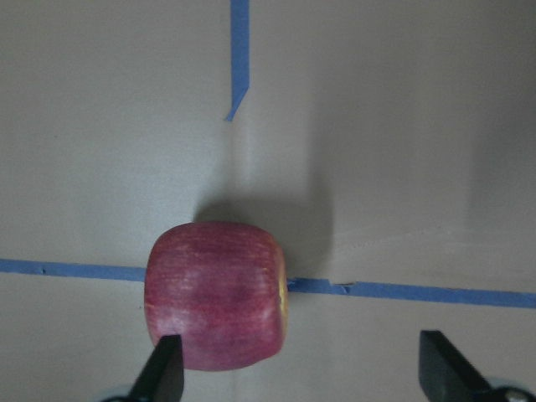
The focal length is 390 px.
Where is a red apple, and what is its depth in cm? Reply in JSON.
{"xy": [216, 280], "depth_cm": 17.4}
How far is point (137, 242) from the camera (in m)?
0.25
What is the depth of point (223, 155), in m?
0.23
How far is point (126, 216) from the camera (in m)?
0.24
